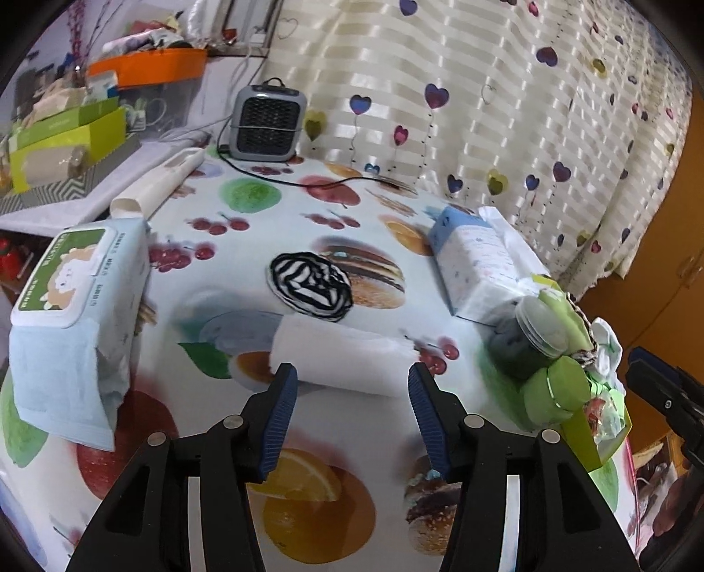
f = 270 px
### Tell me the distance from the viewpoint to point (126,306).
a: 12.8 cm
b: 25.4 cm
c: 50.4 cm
a: 12.8 cm

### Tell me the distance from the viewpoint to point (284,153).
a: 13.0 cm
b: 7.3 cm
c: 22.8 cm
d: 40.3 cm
d: 40.3 cm

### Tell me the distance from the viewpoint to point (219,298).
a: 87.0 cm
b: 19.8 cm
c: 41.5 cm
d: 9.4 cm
b: 19.8 cm

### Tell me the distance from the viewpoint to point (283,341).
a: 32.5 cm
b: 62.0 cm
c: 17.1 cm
c: 17.1 cm

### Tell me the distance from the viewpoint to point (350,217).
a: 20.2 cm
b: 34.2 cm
b: 34.2 cm

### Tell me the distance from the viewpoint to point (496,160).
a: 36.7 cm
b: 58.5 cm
b: 58.5 cm

